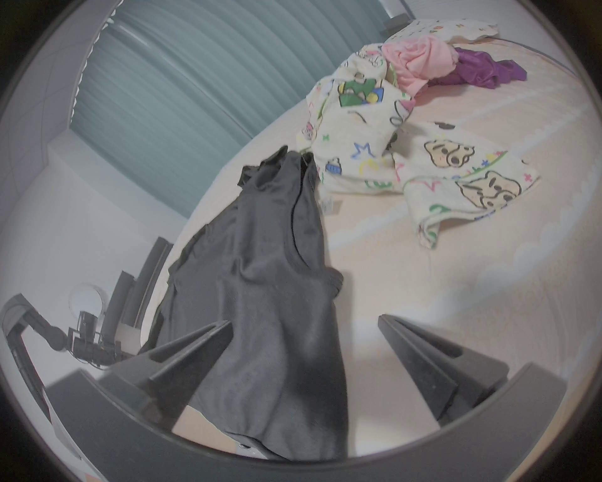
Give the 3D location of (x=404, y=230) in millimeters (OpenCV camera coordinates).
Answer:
(74, -8, 103)

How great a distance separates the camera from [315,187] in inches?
7.60

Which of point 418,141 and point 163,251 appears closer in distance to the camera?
point 418,141

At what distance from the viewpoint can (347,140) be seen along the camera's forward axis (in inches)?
5.00

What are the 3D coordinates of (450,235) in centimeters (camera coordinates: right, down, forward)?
(9.6, -0.4, 8.1)

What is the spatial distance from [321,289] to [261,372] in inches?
3.30

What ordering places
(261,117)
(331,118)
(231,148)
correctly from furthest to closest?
(231,148)
(261,117)
(331,118)

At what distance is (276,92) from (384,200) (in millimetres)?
1583

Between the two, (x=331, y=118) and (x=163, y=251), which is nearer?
(x=331, y=118)

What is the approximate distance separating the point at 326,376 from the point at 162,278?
2.770 feet

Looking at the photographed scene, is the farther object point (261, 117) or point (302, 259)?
point (261, 117)

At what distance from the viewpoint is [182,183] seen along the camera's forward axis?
1.72 m

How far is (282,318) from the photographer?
0.399 ft

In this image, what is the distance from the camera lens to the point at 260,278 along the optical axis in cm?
16.5

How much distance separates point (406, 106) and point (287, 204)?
0.17m

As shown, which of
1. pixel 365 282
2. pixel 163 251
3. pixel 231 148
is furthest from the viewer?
pixel 163 251

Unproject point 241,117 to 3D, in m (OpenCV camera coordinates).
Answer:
(-0.541, -1.146, 1.224)

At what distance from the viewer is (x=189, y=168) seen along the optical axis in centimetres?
158.3

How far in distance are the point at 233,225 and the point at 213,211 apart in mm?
270

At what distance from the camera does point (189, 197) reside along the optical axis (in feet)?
6.24

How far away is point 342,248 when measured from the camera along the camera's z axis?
130 mm

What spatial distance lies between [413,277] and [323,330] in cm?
6.5

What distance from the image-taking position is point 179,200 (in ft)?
6.29
